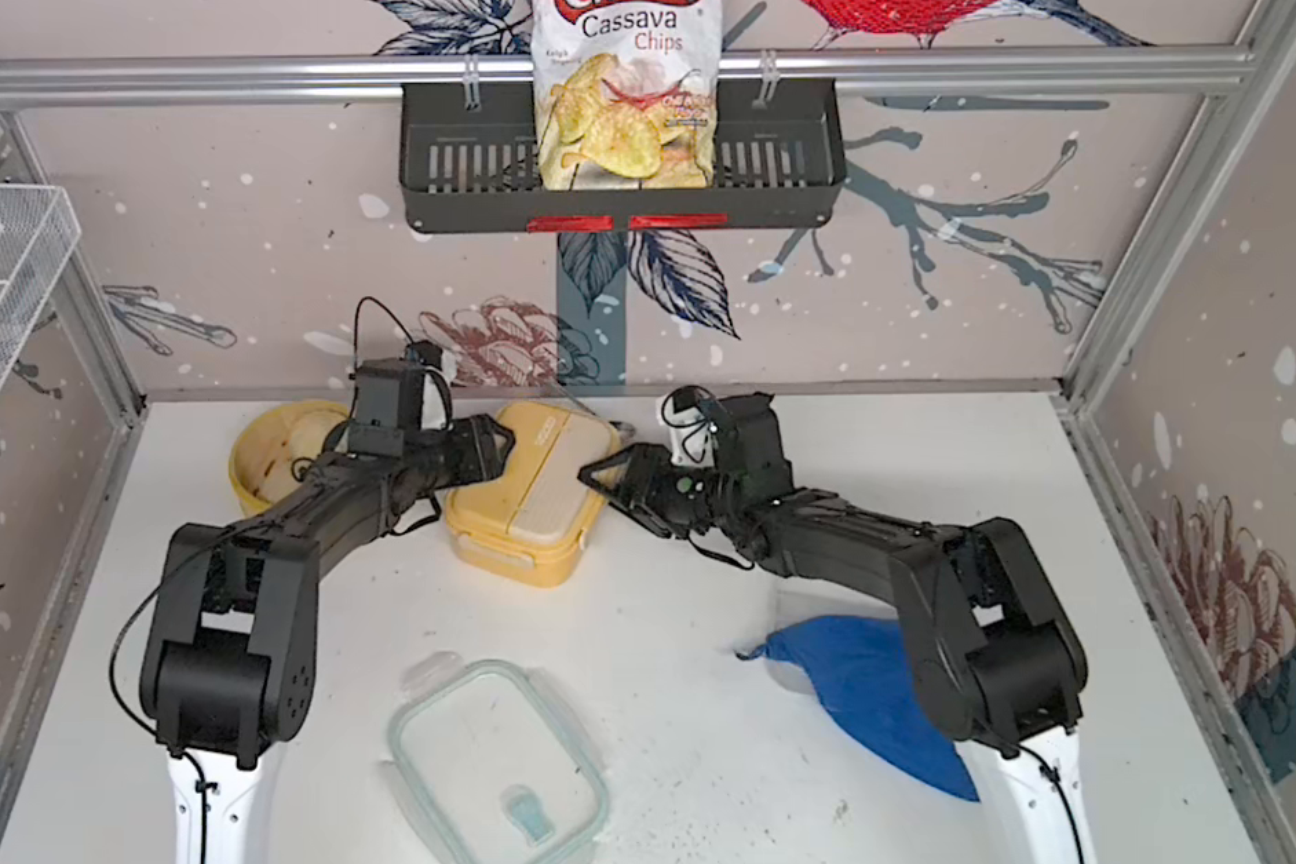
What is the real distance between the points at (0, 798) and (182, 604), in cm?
51.2
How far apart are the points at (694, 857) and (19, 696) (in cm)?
70.4
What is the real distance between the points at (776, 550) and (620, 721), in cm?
24.2
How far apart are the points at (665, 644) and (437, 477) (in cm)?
27.8
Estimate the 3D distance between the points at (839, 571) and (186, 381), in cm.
86.9
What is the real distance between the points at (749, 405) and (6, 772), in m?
0.805
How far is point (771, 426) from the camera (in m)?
0.886
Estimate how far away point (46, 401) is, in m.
1.129
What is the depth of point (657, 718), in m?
0.965
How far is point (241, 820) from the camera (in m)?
0.624
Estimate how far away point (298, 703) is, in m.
0.634
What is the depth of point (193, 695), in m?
0.618
